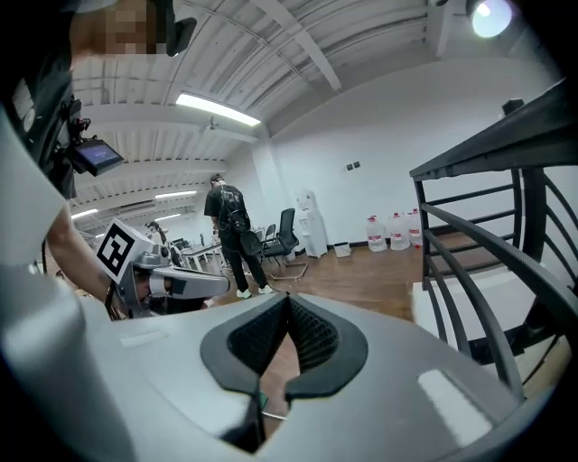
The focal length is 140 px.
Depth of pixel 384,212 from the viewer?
I'd estimate 1.8 metres.
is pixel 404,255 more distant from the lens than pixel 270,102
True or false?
false
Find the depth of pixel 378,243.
That's 1.7 metres.
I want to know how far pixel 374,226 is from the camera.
Roughly 1.7 metres.
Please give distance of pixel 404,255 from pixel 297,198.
Looks like 1.8 metres.
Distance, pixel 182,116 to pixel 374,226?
3.1 metres or so.
